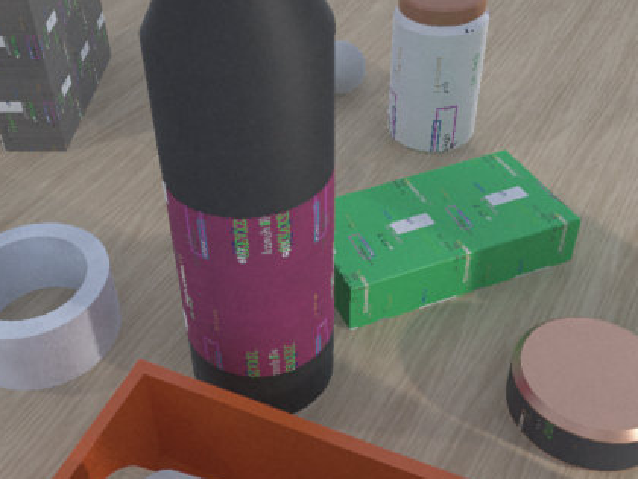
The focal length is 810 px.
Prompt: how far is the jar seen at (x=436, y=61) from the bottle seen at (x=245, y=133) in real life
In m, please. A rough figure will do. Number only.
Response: 0.30

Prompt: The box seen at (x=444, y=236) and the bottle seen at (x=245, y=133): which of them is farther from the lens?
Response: box

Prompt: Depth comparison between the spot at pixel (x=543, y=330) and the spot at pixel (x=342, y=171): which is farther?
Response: spot at pixel (x=342, y=171)

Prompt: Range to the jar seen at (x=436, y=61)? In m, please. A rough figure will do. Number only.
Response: 0.61

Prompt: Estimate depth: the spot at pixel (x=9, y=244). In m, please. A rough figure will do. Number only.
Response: 0.52

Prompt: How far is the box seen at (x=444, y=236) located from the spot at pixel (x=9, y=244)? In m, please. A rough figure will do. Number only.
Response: 0.29

